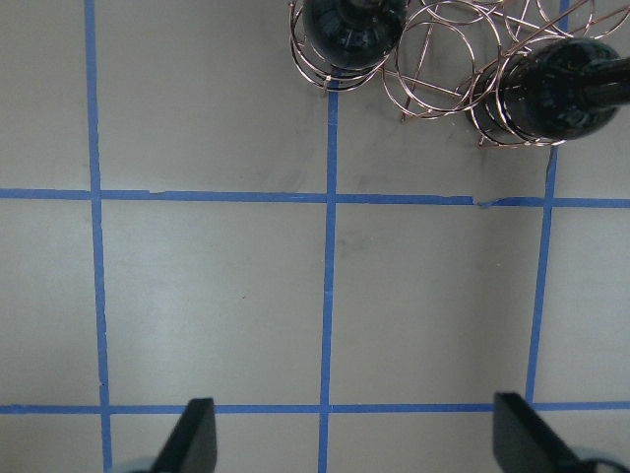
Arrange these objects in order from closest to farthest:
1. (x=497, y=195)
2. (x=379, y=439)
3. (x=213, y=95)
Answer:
(x=213, y=95) < (x=497, y=195) < (x=379, y=439)

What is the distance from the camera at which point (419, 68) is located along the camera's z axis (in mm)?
462

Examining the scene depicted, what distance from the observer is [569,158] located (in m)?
0.488

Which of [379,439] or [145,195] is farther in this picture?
[379,439]

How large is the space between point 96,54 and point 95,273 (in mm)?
221

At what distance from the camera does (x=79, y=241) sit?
0.473 meters

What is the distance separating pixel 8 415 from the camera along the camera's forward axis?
497 millimetres

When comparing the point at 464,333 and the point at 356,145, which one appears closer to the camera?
the point at 356,145

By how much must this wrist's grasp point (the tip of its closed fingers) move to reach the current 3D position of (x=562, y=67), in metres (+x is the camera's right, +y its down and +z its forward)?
(0.156, -0.175, 0.153)

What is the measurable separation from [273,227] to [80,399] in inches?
11.28

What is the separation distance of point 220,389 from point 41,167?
0.299m

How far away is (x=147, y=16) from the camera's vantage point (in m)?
0.445

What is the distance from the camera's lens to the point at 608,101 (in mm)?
283

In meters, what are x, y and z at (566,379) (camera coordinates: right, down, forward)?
(0.285, 0.170, 0.527)

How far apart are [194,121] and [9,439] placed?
1.337 feet

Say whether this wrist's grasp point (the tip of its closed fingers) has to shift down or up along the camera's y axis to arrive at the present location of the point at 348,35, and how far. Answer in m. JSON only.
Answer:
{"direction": "up", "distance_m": 0.188}

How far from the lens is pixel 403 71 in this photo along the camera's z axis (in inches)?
18.31

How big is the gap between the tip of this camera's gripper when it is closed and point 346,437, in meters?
0.402

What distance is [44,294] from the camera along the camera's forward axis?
0.479 meters

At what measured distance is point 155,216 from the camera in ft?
1.554

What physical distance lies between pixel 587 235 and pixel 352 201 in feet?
0.864

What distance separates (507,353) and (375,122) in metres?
0.299

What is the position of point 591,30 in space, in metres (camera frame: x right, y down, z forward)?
(0.280, -0.211, 0.469)

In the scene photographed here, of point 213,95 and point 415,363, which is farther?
point 415,363

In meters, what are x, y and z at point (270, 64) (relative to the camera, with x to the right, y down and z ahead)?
(-0.051, -0.170, 0.458)

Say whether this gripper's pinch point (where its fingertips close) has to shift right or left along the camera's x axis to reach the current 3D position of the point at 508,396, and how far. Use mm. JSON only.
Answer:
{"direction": "right", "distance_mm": 47}

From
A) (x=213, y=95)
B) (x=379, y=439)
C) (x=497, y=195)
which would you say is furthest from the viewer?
(x=379, y=439)
